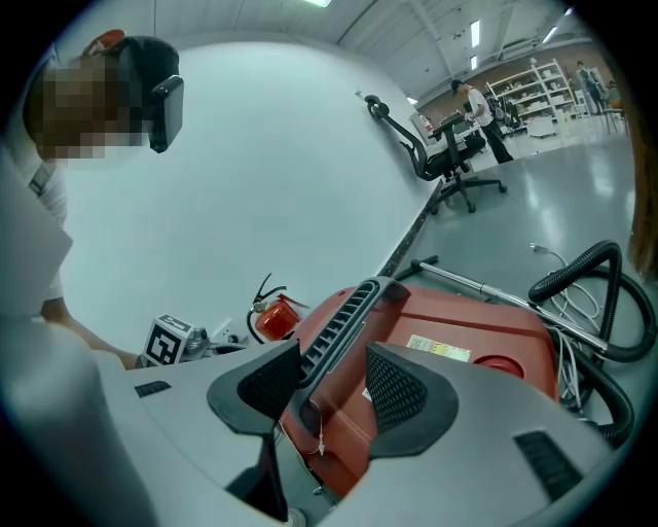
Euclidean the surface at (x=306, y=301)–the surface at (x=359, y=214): 0.525 metres.
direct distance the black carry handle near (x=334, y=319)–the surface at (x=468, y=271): 0.750 metres.
